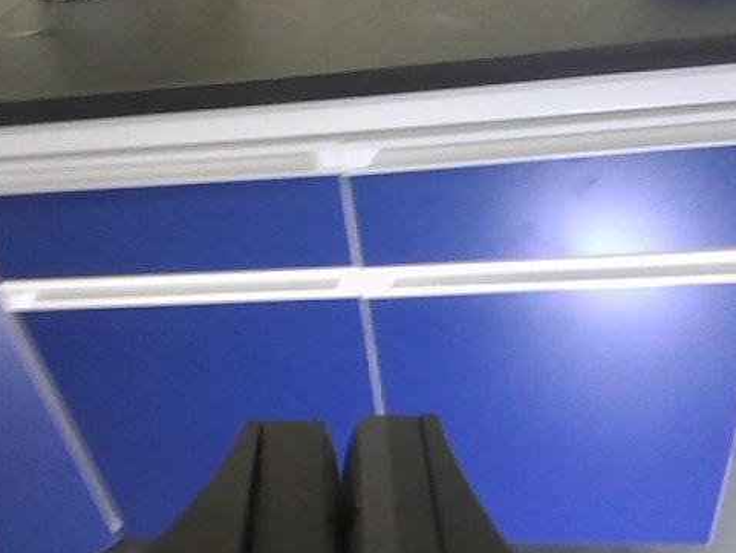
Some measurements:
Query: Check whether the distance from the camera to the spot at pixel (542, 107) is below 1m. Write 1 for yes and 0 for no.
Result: 1
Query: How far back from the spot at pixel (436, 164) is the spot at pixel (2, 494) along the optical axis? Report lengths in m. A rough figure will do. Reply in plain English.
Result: Around 0.25m deeper.
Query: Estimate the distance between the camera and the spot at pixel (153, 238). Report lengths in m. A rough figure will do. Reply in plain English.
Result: I'd estimate 0.75m.
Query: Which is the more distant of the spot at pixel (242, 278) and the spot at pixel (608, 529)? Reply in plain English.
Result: The spot at pixel (608, 529) is deeper.
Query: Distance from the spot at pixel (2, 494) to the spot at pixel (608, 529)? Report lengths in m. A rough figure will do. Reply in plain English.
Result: Close to 0.75m.
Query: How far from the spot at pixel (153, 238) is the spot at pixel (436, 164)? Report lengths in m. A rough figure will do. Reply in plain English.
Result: Roughly 0.29m in a straight line.
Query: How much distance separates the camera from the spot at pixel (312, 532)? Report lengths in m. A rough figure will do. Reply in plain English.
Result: About 0.09m.
